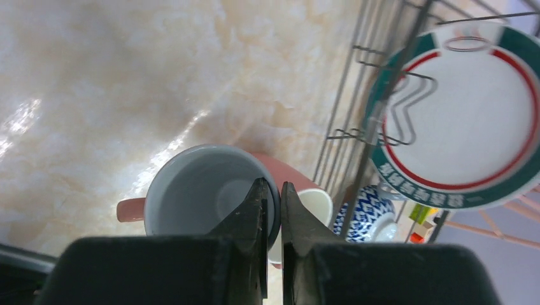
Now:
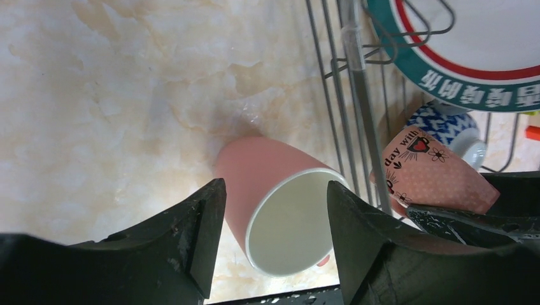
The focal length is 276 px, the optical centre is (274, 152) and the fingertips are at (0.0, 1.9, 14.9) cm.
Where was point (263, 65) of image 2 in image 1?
[293, 111]
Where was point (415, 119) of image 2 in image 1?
[361, 193]
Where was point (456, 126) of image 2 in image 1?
[384, 207]
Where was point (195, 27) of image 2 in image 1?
[271, 67]
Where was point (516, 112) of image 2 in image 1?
[426, 207]
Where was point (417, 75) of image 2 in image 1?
[379, 163]
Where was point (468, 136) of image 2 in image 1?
[389, 216]
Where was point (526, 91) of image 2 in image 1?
[436, 196]
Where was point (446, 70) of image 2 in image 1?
[397, 167]
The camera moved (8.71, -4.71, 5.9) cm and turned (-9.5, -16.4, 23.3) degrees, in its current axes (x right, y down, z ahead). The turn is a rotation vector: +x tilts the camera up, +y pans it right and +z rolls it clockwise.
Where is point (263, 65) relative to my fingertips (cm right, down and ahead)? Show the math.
In image 1: (293, 111)
Lens distortion: small
Without the rotation = (293, 111) rotated by (9.5, 16.4, -23.3) degrees = (347, 38)
Shift in x = 347 - 263 = 84 px
Pixels from centre = 347 - 274 = 73 px
Depth = (focal length × move right - pixels from centre × move ahead) / shift = (276 × 8.71 - 73 × 5.9) / 84 = (2403.96 - 430.7) / 84 = 1973.26 / 84 = 23.5 cm
Right of the camera = (x - centre x) × depth / focal length = (263 - 274) × 23.5 / 276 = -0.9 cm
Down from the camera = (y - centre y) × depth / focal length = (65 - 152) × 23.5 / 276 = -7.4 cm
From the fingertips = (right, down, depth) - fingertips = (-0.9, -7.4, 23.5) - (0.0, 1.9, 14.9) = (-0.9, -9.3, 8.6) cm
Is that point where the fingertips would close? no
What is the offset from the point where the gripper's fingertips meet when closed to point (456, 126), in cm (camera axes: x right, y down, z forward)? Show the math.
In image 1: (384, 207)
Lens distortion: small
Without the rotation = (384, 207) rotated by (9.5, 16.4, -23.3) degrees = (494, 93)
Shift in x = 494 - 456 = 38 px
Pixels from centre = 494 - 274 = 220 px
Depth = (focal length × move right - pixels from centre × move ahead) / shift = (276 × 8.71 - 220 × 5.9) / 38 = (2403.96 - 1298) / 38 = 1105.96 / 38 = 29.1 cm
Right of the camera ≈ 19.4 cm
Down from the camera ≈ -2.7 cm
From the fingertips = (right, down, depth) - fingertips = (19.4, -2.7, 29.1) - (0.0, 1.9, 14.9) = (19.4, -4.6, 14.2) cm
Is that point where the fingertips would close? no
